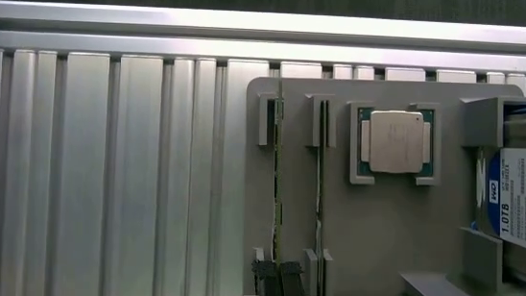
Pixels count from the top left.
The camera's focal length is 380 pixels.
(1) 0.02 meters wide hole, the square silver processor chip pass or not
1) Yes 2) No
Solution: 2
